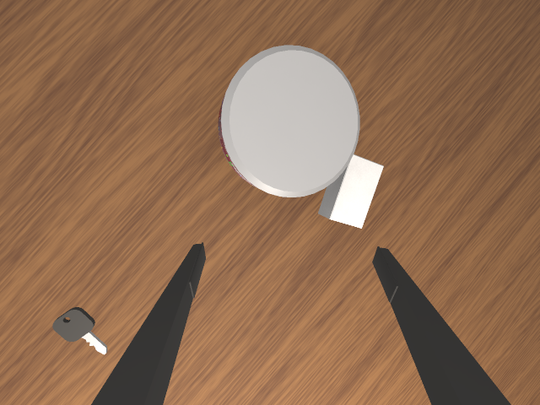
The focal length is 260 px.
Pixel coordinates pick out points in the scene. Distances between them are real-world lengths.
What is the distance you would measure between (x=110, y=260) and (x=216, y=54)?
14.7 centimetres

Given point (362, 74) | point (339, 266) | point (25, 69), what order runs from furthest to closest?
point (339, 266) > point (362, 74) > point (25, 69)

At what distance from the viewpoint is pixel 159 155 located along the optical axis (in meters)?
0.162

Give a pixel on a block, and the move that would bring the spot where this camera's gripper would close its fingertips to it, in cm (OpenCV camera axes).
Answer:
[352,192], offset (4.8, -3.0, 6.0)

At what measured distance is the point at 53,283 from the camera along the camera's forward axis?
6.28 inches

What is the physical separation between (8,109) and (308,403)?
0.984ft

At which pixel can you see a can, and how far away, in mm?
(289, 121), 144 mm

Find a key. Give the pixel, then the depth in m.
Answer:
[78, 328], 0.165 m

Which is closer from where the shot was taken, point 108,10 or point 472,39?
point 108,10

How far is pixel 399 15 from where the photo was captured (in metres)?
0.187

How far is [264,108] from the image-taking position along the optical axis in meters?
0.140

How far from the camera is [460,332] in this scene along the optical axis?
260 mm

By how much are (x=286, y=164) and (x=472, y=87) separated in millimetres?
186

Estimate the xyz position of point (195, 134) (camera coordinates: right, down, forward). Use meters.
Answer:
(-0.048, -0.044, 0.166)

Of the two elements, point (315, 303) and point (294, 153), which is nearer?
point (294, 153)

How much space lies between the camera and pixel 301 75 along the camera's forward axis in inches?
5.58

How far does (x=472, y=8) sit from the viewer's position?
20.1 centimetres

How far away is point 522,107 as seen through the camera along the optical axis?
0.759 feet

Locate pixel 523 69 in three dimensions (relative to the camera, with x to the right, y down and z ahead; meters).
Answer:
(0.221, -0.116, 0.224)

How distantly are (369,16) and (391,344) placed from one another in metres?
0.273
